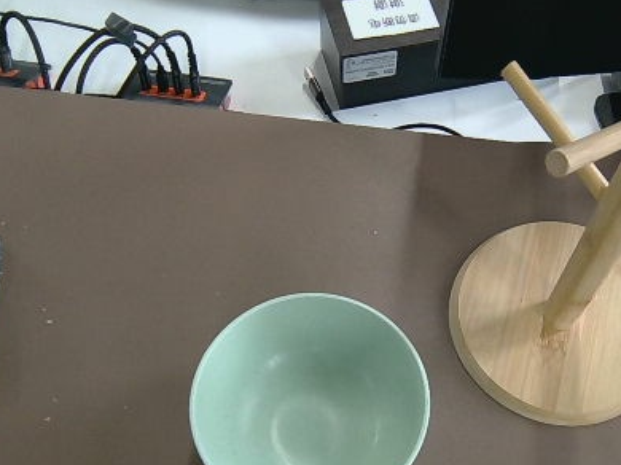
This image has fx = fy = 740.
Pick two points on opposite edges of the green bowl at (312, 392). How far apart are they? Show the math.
Real span ≈ 13.3 cm
Edge pixels: (190, 406), (429, 406)
Span in pixels = 429 − 190 = 239 px
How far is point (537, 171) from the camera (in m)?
0.56
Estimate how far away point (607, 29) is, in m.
0.54
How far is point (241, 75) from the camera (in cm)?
71.1
